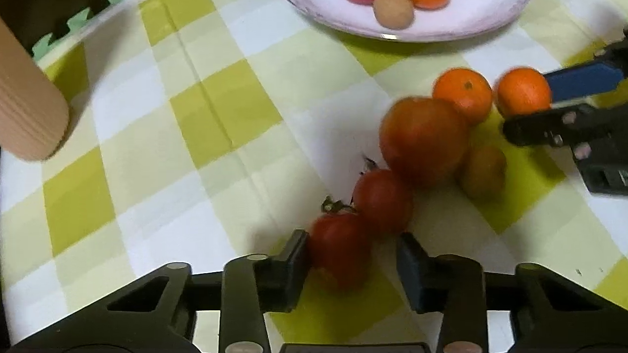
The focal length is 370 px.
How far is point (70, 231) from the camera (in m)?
0.169
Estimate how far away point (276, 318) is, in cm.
15.5
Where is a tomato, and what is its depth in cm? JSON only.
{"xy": [340, 253], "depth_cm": 13.9}
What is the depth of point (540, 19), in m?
0.230
